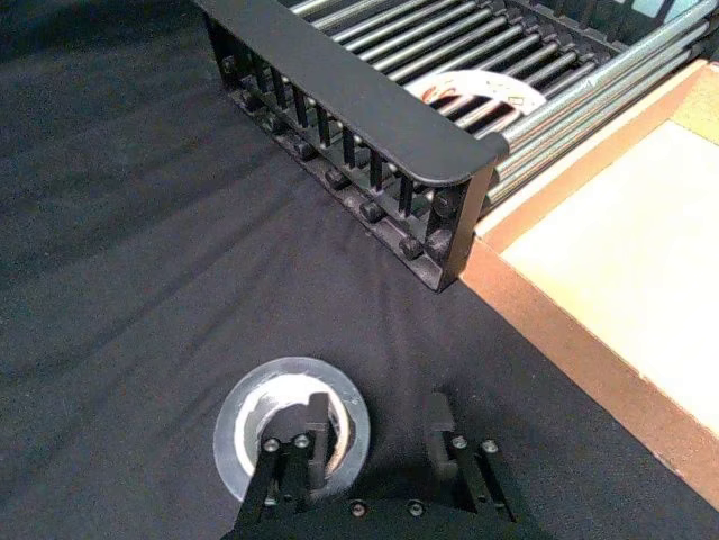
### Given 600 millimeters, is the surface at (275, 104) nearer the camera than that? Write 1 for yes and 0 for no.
1

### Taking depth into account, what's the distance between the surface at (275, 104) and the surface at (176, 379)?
174 millimeters

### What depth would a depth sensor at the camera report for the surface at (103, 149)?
292 millimeters

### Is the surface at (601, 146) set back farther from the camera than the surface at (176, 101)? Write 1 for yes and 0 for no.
0

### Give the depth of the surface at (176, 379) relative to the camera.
205 millimeters

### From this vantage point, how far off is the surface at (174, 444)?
189 millimeters

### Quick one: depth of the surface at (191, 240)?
248 millimeters

